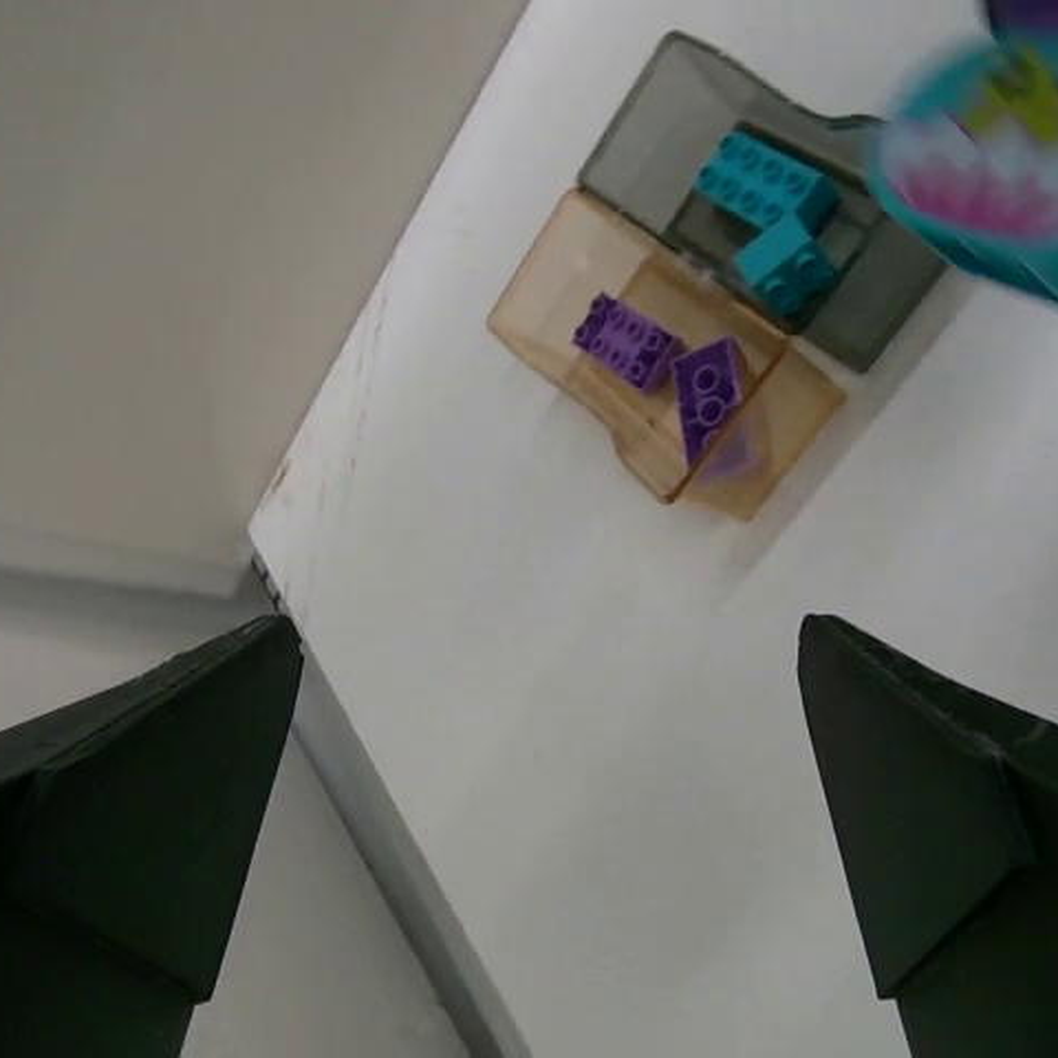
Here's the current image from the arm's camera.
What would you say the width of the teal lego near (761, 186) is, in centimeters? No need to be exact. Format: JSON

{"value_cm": 3}

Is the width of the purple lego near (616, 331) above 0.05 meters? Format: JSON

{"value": false}

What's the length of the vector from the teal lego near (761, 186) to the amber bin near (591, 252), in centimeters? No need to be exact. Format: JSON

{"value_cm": 9}

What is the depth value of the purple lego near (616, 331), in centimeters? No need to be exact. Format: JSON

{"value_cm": 43}

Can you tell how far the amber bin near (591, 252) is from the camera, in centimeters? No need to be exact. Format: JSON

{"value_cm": 44}

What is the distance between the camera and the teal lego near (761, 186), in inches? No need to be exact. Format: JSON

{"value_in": 15}

